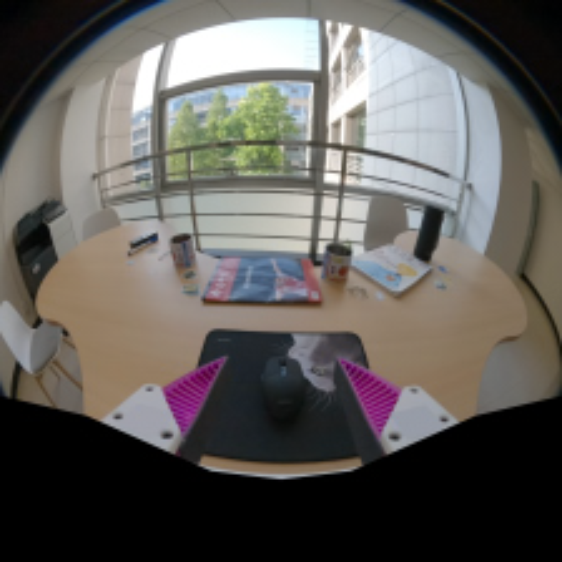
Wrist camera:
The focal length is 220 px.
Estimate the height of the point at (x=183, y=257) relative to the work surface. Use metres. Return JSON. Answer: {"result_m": 0.036}
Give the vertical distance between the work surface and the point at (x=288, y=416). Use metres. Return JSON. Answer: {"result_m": 0.016}
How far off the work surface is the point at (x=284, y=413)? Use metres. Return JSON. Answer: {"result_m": 0.023}
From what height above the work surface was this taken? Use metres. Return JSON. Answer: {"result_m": 0.322}
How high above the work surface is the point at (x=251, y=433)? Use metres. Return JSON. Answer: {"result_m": 0.000}
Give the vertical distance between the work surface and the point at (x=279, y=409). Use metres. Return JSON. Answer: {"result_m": 0.028}
